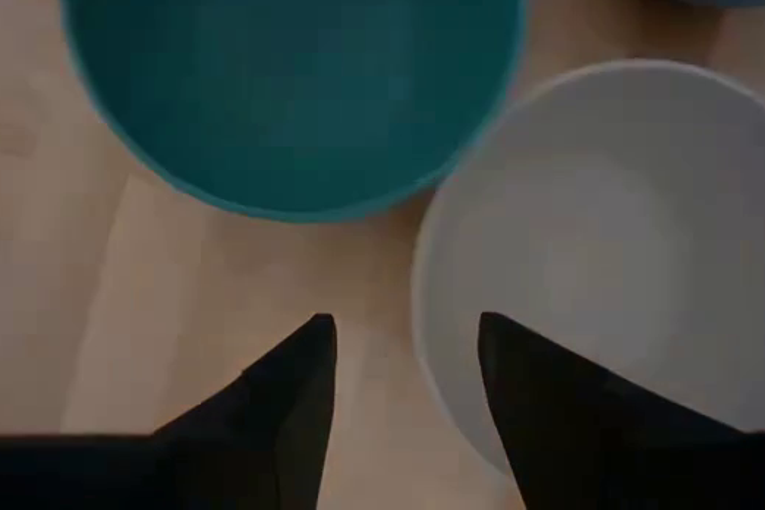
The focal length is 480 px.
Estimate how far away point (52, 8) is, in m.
0.218
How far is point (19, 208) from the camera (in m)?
0.220
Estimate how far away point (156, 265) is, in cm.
22.5
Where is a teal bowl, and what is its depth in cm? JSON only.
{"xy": [292, 84], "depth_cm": 20.2}
